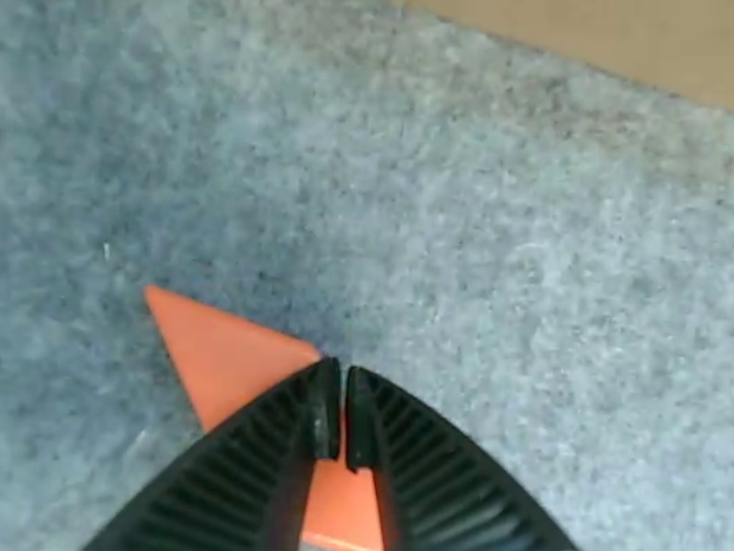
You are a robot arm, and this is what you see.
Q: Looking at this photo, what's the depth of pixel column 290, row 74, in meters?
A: Roughly 0.13 meters.
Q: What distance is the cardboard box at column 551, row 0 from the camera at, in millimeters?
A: Approximately 117 millimeters.
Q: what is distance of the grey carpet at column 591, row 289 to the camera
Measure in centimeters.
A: Close to 14 centimeters.
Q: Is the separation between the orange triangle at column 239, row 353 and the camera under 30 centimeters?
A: Yes
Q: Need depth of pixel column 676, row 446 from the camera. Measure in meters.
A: I'd say 0.14 meters.
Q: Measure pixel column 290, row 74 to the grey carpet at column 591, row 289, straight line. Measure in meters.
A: approx 0.08 meters
